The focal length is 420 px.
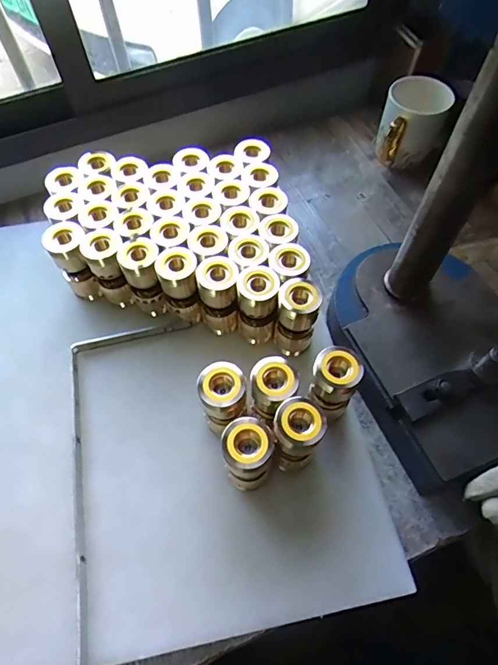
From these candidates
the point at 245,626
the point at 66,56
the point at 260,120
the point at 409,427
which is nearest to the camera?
the point at 245,626

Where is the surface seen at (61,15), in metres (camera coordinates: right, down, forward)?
(-0.206, -0.347, 0.466)

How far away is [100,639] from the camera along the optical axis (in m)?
0.334

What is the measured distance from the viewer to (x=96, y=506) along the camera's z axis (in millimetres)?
392

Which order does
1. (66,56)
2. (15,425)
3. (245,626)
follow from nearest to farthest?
(245,626), (15,425), (66,56)

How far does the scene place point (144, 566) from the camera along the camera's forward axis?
1.209 feet

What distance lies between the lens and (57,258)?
0.452 m

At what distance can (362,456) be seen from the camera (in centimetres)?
41.6

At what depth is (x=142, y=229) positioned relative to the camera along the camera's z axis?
17.87 inches

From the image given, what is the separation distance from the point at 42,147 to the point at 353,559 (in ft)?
2.069

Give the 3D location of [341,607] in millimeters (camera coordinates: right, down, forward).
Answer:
(76, 226, 349)

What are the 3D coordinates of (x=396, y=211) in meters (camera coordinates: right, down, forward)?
(0.200, -0.165, 0.578)

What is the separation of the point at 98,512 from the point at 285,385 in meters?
0.211

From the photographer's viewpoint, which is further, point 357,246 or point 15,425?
point 357,246

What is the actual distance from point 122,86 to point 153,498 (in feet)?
1.665

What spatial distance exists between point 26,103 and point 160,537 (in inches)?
20.85

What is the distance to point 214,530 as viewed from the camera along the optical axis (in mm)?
387

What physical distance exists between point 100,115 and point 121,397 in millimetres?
406

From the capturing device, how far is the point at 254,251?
0.436 m

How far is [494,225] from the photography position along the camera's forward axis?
55.9 centimetres

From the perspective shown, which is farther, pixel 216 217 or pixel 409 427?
pixel 216 217

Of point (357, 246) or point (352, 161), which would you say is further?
point (352, 161)

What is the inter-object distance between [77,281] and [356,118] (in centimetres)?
52.1
